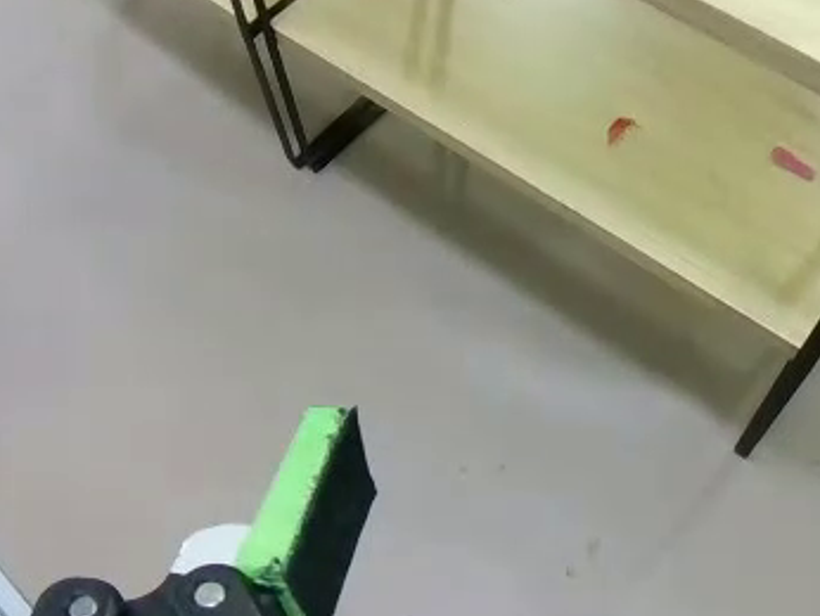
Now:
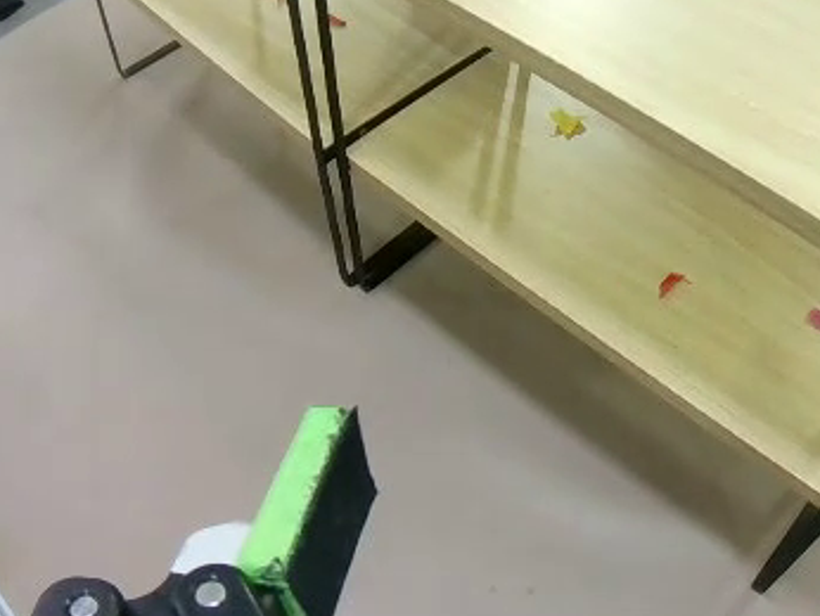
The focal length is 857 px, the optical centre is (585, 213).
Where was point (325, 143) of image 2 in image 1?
[249, 17]
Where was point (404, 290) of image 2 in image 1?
[353, 167]
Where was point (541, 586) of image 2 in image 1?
[512, 465]
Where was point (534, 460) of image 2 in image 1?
[498, 332]
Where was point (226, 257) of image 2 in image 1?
[172, 153]
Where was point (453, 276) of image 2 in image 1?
[403, 147]
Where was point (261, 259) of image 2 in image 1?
[208, 151]
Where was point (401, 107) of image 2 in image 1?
out of view
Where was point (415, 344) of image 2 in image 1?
[369, 222]
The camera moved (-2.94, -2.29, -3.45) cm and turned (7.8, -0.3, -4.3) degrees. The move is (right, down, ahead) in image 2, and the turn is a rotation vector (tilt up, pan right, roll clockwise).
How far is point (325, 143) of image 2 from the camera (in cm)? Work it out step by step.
Same point in image 1: (249, 17)
Lens distortion: too large to triangulate
Estimated depth ≈ 58.1 cm
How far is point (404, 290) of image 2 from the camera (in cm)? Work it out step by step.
Same point in image 1: (353, 167)
Lens distortion: small
With the camera's turn undone = (353, 167) rotated by (-7.8, 0.3, 4.3) degrees = (357, 267)
Parallax in x = 357 - 404 = -47 px
Pixels from centre = 357 - 585 = -228 px
Depth = (focal length * move right - pixels from centre * move ahead) / parallax = (857 * (-2.94) - (-228) * (-3.45)) / (-47) = (-2519.58 - 786.6) / (-47) = -3306.18 / (-47) = 70.3 cm
